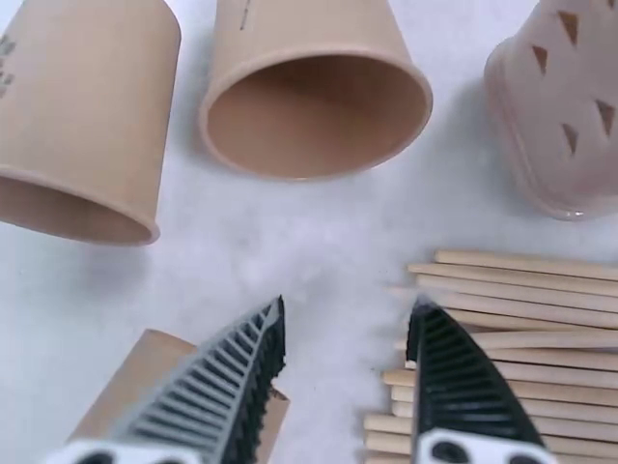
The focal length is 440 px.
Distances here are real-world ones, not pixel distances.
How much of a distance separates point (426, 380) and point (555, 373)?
70 mm

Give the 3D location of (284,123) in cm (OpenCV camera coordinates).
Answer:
(-0.6, -3.9, 16.6)

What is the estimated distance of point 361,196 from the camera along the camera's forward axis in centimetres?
16.1

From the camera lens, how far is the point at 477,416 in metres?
0.088

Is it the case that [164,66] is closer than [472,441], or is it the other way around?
[472,441]

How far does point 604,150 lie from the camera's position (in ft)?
0.367

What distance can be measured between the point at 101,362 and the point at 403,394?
10.9 cm

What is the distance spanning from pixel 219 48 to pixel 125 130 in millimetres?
35

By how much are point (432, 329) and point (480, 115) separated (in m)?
0.087

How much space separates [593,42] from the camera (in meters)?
0.103

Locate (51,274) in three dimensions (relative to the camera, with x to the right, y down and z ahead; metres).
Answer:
(-0.095, 0.018, 0.170)

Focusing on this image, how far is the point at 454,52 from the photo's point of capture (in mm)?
165

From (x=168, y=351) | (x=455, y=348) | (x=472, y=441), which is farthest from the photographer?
(x=168, y=351)

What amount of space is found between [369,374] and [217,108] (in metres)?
0.102

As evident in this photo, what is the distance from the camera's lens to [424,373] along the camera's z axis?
100 millimetres

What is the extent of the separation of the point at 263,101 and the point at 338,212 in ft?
0.169

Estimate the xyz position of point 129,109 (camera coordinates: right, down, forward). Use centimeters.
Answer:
(-4.9, -3.4, 12.8)

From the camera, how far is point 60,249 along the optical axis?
170mm

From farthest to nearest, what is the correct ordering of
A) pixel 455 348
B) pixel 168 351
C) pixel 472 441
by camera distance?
1. pixel 168 351
2. pixel 455 348
3. pixel 472 441

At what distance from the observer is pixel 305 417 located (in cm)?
15.2

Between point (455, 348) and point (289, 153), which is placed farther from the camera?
point (289, 153)

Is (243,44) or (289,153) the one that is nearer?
(243,44)

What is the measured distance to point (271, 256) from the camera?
0.530 feet
